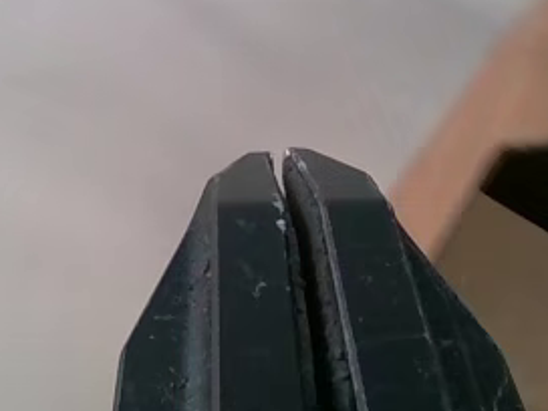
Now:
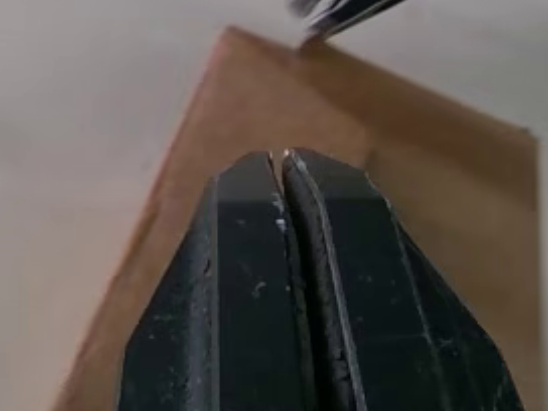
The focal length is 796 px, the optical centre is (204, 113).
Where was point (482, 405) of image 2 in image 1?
on the gripper
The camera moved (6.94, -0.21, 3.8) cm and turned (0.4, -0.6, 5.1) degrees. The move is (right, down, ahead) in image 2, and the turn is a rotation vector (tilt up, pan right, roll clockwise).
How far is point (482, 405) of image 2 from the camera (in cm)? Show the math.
Match in image 1: it moves with the camera, so can't triangulate
Estimated depth ≈ 5.8 cm
